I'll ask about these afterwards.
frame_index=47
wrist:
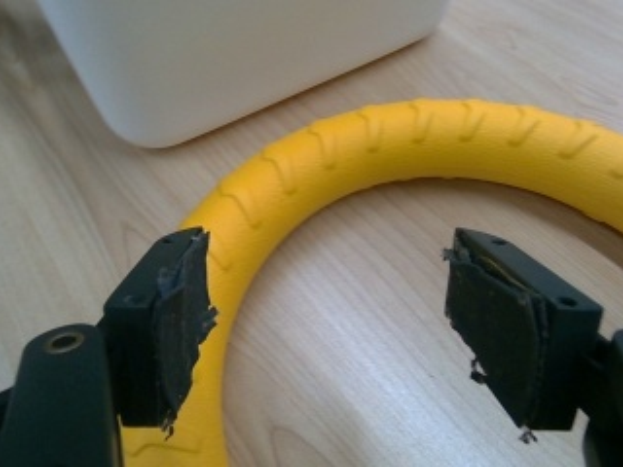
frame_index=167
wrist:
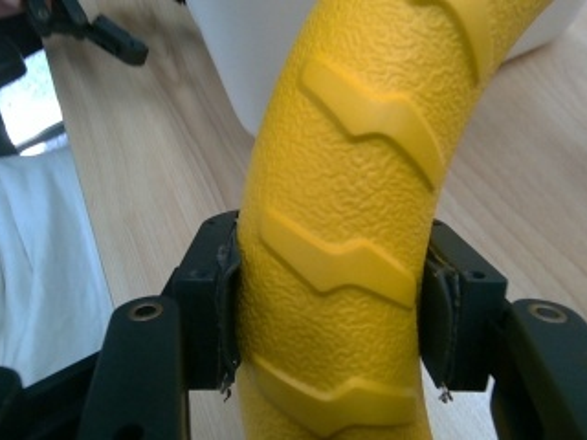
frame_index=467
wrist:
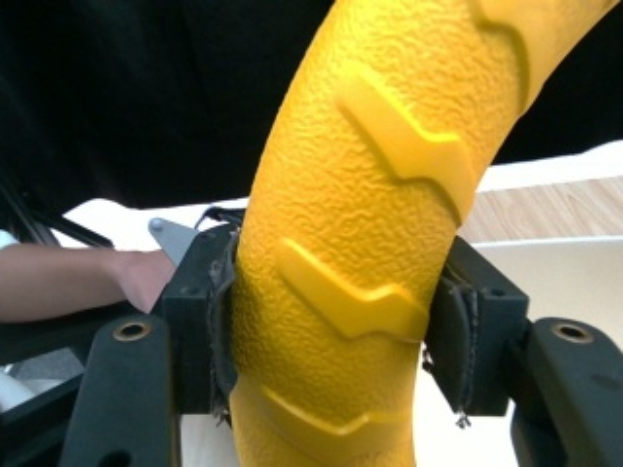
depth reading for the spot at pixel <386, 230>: 2.9 inches
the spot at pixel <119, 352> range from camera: 2.5 inches
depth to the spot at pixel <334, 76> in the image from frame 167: 2.6 inches
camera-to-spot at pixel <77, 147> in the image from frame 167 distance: 12.0 inches
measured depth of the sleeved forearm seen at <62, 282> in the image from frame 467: 15.1 inches
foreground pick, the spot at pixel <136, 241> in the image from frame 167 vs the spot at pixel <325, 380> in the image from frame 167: The spot at pixel <325, 380> in the image from frame 167
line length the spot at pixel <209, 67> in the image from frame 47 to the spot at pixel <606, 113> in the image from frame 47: 9.6 inches
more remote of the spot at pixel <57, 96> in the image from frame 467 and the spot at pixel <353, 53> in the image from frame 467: The spot at pixel <57, 96> in the image from frame 467
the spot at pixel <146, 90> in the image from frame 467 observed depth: 46.5 inches
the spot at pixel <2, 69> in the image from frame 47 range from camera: 11.4 inches
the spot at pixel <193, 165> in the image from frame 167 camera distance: 11.0 inches
